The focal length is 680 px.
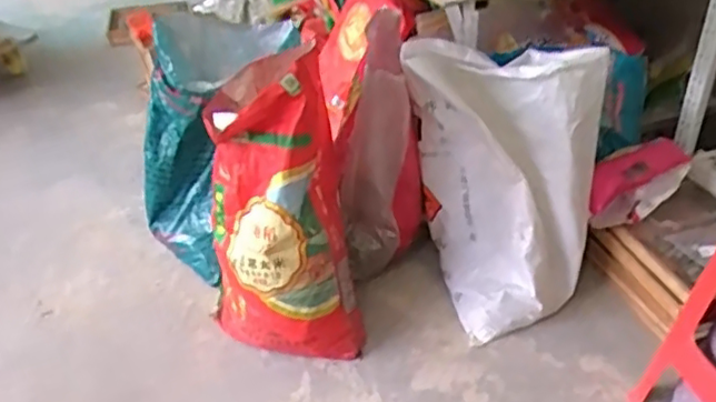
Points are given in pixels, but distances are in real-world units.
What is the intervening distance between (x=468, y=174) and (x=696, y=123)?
2.109 ft

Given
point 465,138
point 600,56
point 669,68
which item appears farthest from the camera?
point 669,68

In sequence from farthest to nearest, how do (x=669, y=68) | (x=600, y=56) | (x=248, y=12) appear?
(x=248, y=12) → (x=669, y=68) → (x=600, y=56)

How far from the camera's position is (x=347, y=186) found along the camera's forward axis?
1.54 m

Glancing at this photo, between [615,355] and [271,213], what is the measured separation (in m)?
0.83

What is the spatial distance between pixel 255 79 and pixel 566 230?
30.12 inches

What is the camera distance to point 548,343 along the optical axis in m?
1.55

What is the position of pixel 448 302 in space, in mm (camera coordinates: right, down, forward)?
(219, 246, 1642)

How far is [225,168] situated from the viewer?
4.554ft

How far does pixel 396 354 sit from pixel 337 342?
14.5 cm

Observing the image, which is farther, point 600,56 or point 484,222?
point 484,222

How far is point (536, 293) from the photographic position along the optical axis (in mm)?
1560

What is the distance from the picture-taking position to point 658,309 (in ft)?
5.03

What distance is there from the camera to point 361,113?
1.45 metres

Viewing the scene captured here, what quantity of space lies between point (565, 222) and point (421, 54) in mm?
501

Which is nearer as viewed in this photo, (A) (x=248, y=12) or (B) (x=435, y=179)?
(B) (x=435, y=179)

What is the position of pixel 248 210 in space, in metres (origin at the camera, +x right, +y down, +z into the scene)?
(-0.223, 0.019, 1.384)

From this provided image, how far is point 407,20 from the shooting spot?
1.79 meters

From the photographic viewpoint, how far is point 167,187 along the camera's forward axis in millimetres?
1723

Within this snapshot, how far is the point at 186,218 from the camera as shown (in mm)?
1735

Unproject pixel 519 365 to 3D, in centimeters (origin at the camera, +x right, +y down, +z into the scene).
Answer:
(34.9, 35.6, 146.4)

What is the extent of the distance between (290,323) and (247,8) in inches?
67.78

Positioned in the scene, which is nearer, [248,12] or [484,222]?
[484,222]
